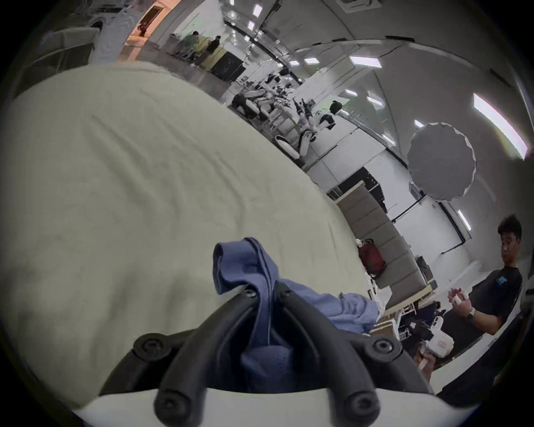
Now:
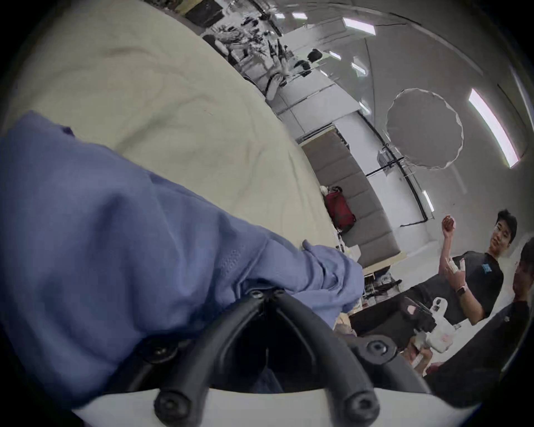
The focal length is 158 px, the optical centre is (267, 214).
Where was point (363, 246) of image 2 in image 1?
[394, 286]
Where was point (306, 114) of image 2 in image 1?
[337, 162]
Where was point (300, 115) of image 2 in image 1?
[331, 164]
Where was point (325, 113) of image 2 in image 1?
[354, 158]
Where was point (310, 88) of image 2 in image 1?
[337, 136]
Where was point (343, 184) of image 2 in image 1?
[374, 235]
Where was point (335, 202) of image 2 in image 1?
[367, 252]
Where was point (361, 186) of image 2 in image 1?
[389, 235]
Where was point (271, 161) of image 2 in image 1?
[320, 246]
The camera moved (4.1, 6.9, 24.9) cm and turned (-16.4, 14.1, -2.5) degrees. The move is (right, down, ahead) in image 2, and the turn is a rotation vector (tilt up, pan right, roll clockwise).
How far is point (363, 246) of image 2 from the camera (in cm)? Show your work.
In image 1: (394, 286)
Lens distortion: too large to triangulate
Depth ≈ 88.3 cm
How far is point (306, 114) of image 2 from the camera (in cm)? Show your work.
In image 1: (337, 162)
Lens distortion: too large to triangulate
Depth ≈ 264.2 cm
